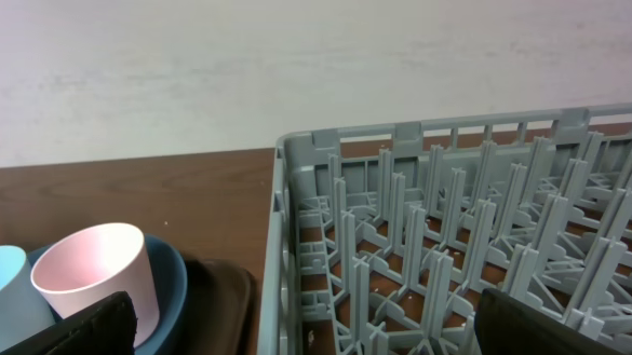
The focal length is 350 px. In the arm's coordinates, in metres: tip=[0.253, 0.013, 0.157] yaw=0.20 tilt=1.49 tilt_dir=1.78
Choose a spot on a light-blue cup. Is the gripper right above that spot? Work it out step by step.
Light-blue cup: pixel (1, 306)
Spot straight below the gripper: below the picture
Offset right in the picture ~ -0.206 m
Offset up in the picture ~ 0.097 m
Picture right, in the arm's axes = (cos(yaw), sin(yaw)) = (cos(0.20), sin(0.20)) = (0.980, 0.199)
Picture up, in the arm's axes = (-sin(yaw), cos(yaw)) = (-0.199, 0.980)
Move = offset right * picture right + offset up * picture up = -0.206 * (0.980, 0.199) + 0.097 * (-0.199, 0.980) = (-0.221, 0.054) m
Goal = tip + move = (0.253, 0.013) + (-0.221, 0.054) = (0.032, 0.067) m
Length of the move = sqrt((-0.221)**2 + 0.054**2) = 0.228 m
Lined up (within 0.02 m)? 0.228 >= 0.02, so no
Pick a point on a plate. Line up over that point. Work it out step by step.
Plate: pixel (169, 273)
Spot straight below the gripper: below the picture
Offset right in the picture ~ -0.131 m
Offset up in the picture ~ 0.171 m
Picture right, in the arm's axes = (cos(yaw), sin(yaw)) = (cos(0.20), sin(0.20)) = (0.980, 0.199)
Picture up, in the arm's axes = (-sin(yaw), cos(yaw)) = (-0.199, 0.980)
Move = offset right * picture right + offset up * picture up = -0.131 * (0.980, 0.199) + 0.171 * (-0.199, 0.980) = (-0.162, 0.142) m
Goal = tip + move = (0.253, 0.013) + (-0.162, 0.142) = (0.091, 0.155) m
Length of the move = sqrt((-0.162)**2 + 0.142**2) = 0.215 m
Lined up before the move (within 0.02 m)? 0.215 >= 0.02, so no
